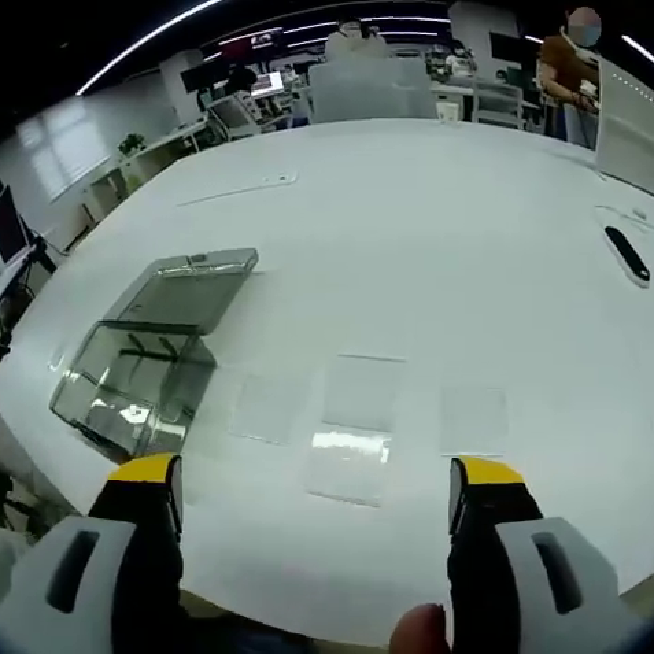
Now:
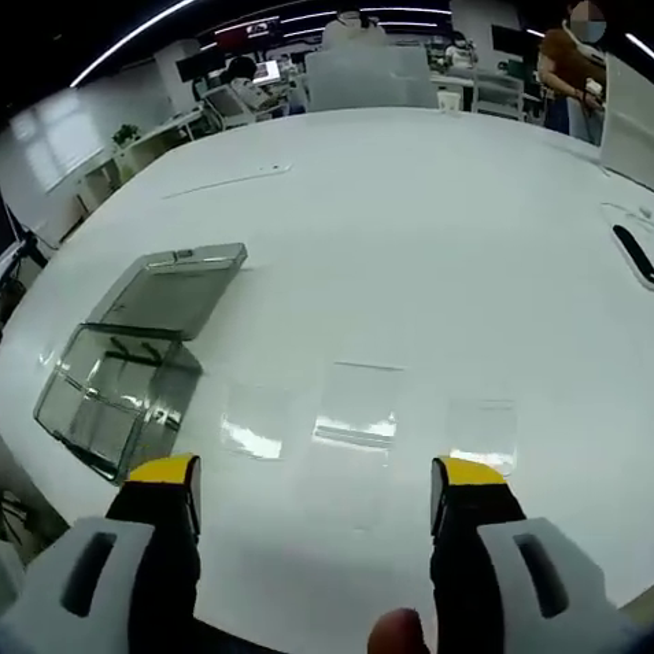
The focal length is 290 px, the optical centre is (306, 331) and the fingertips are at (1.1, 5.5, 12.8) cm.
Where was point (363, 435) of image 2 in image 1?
[365, 421]
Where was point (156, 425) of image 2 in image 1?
[172, 414]
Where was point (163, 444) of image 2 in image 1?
[178, 431]
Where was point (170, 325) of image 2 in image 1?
[187, 321]
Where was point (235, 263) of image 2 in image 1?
[246, 268]
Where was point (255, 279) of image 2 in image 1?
[266, 282]
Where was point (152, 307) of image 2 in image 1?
[168, 307]
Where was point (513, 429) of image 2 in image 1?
[507, 420]
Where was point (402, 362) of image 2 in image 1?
[401, 356]
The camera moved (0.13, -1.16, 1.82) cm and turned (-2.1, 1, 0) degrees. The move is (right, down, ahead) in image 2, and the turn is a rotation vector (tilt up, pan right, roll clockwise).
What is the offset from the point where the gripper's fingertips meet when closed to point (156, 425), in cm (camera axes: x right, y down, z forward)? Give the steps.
Match in image 1: (172, 414)
Lens distortion: too large to triangulate
Estimated depth ≈ 17.0 cm
Right of the camera ≈ -10.2 cm
Down from the camera ≈ 6.4 cm
Offset = (right, down, depth) - fingertips = (-10.2, 6.4, 17.0) - (1.1, 5.5, 12.8) = (-11.3, 0.9, 4.2) cm
If I closed now, would that point be between the fingertips? no
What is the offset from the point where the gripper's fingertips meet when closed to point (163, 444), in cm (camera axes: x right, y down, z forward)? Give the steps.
Match in image 1: (178, 431)
Lens distortion: too large to triangulate
Estimated depth ≈ 17.7 cm
Right of the camera ≈ -10.2 cm
Down from the camera ≈ 8.1 cm
Offset = (right, down, depth) - fingertips = (-10.2, 8.1, 17.7) - (1.1, 5.5, 12.8) = (-11.3, 2.6, 4.9) cm
If I closed now, would that point be between the fingertips? no
